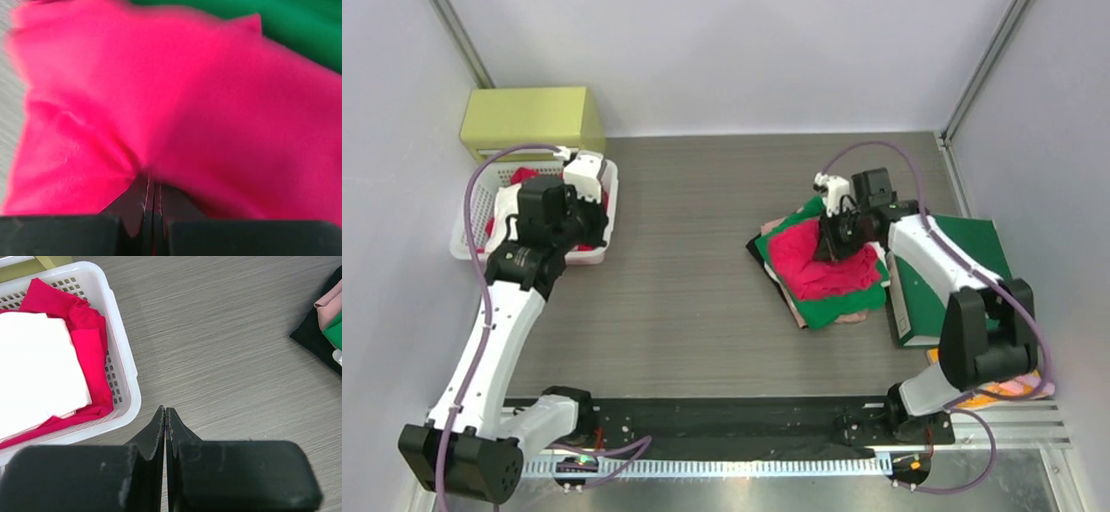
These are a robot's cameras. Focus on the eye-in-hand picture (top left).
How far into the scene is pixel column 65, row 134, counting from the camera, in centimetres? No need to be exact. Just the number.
13

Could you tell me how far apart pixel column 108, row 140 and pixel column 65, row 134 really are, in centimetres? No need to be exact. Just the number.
2

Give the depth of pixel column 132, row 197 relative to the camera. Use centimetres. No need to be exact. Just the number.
10

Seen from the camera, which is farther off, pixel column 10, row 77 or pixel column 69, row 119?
pixel column 10, row 77

